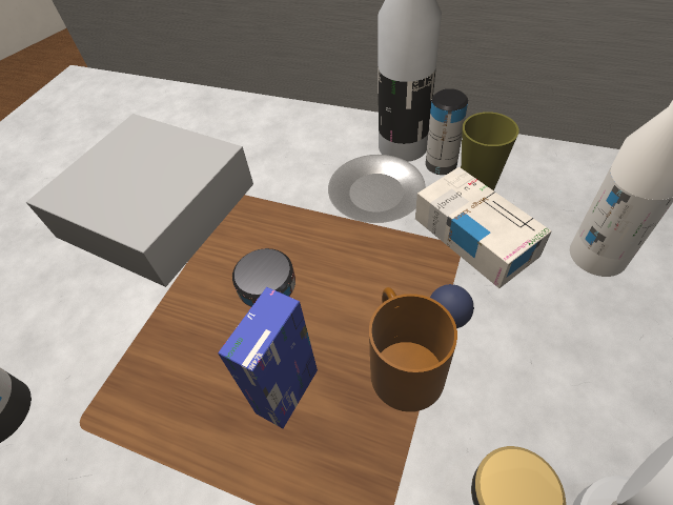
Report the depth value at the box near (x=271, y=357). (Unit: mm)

about 437 mm

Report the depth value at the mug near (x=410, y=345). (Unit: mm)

about 587 mm

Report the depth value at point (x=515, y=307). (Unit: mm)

about 614 mm

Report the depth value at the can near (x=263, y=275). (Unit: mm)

about 634 mm

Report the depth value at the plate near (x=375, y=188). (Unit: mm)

about 763 mm

